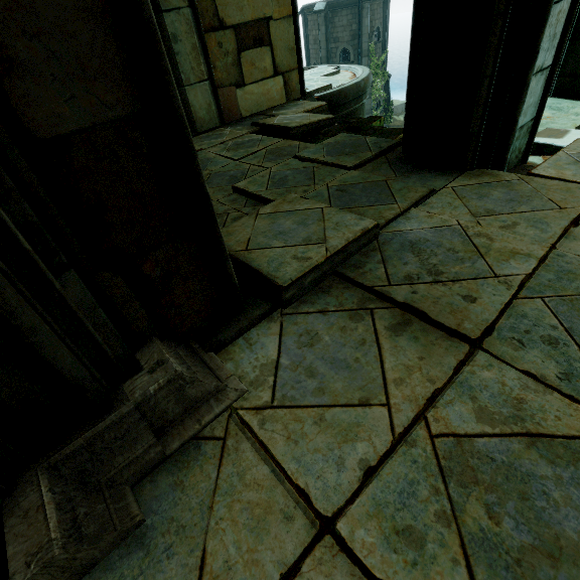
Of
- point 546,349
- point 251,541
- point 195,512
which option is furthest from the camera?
point 546,349

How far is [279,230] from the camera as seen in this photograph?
80.6 inches

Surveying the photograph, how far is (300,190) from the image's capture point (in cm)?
273

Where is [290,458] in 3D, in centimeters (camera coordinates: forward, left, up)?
(115, 0, -59)

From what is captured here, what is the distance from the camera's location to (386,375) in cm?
134

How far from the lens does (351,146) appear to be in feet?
10.8

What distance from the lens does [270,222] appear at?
214 centimetres

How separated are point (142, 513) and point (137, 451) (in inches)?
7.5

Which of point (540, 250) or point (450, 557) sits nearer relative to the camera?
point (450, 557)

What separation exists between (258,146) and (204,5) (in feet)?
7.59

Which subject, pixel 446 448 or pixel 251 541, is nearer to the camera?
pixel 251 541

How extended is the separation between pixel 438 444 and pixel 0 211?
1496mm

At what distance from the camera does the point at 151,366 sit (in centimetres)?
132

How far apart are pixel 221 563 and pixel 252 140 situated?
446 centimetres

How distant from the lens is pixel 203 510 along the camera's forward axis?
1076 mm

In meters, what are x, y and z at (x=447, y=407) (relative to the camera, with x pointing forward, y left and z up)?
(1.20, -0.57, -0.42)

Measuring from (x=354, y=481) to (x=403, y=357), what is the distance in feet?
1.77

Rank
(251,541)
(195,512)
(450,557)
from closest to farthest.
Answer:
(450,557) → (251,541) → (195,512)

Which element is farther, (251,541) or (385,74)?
(385,74)

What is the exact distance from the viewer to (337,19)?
24.2m

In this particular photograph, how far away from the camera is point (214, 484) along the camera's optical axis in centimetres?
113

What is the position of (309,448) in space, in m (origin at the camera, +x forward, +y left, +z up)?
(1.17, -0.07, -0.56)

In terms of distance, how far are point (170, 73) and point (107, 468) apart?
137 centimetres
